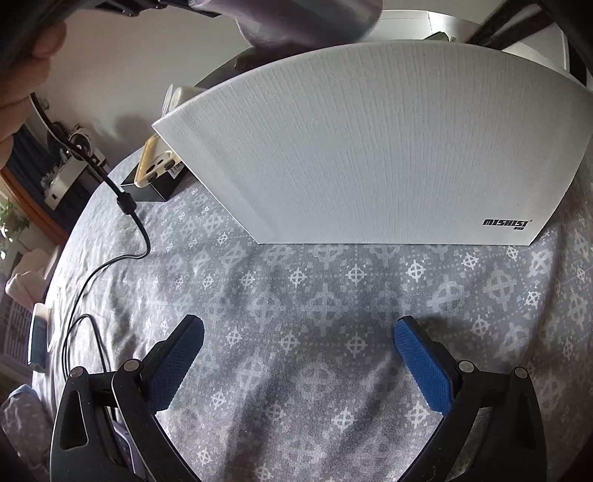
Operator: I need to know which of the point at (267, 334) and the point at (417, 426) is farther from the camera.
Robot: the point at (267, 334)
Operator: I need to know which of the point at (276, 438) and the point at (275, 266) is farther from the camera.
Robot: the point at (275, 266)
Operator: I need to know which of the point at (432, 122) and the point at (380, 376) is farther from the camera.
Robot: the point at (380, 376)
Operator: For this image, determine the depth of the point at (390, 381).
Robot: 102mm
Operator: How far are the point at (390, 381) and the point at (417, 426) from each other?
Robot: 33mm
